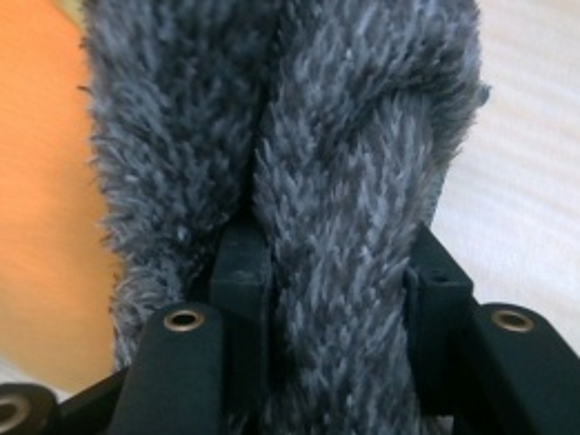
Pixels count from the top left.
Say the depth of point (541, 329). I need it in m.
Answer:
0.070 m
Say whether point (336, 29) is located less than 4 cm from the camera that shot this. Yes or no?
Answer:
no
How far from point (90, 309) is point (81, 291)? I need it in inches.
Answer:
0.2 in
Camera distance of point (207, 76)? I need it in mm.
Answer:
75 mm
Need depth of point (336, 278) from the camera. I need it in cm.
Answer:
7.4 cm
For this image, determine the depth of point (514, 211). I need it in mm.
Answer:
195 mm
